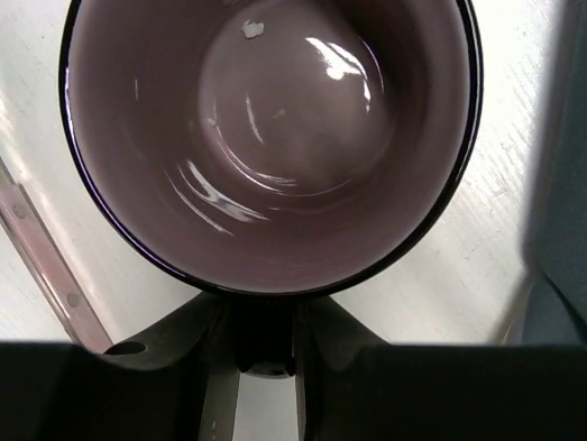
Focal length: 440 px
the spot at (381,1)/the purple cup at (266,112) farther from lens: The purple cup at (266,112).
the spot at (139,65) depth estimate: 11 centimetres.
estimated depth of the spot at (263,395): 21 centimetres.
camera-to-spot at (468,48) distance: 9 centimetres.
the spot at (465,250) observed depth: 18 centimetres.
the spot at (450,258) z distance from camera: 18 centimetres.
